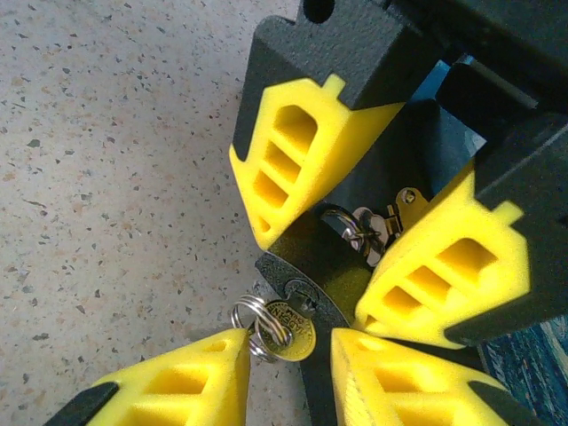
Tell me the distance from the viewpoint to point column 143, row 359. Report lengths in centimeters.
13.6 cm.
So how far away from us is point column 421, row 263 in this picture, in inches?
2.9 in.
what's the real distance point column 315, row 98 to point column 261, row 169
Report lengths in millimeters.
27 mm.
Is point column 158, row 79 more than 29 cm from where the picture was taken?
No.
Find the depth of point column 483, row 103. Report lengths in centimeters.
13.8 cm.
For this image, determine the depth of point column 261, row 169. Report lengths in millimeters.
89 mm.
